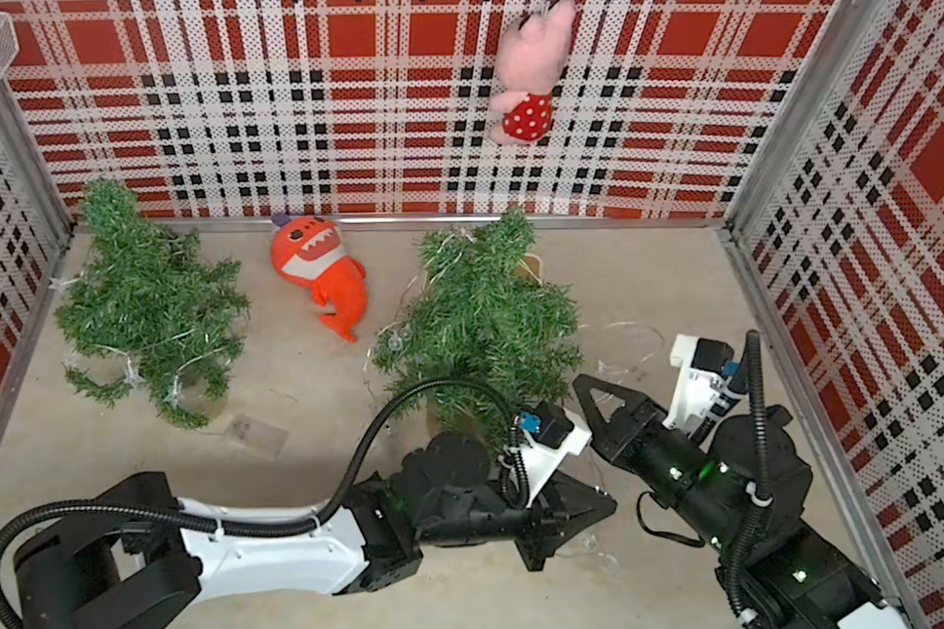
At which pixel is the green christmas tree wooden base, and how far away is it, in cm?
(157, 313), 77.6 cm
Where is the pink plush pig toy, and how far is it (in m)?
(532, 55), 0.943 m
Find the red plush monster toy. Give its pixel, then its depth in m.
(311, 253), 1.088 m
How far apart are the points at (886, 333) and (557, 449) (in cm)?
58.5
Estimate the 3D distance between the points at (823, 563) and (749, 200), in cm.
81.0
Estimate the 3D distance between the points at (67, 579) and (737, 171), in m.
1.165
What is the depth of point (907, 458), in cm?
89.8
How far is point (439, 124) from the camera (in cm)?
114.6
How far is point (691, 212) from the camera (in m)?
1.259
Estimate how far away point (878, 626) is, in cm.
51.1
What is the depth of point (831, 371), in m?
1.041
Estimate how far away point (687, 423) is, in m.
0.657
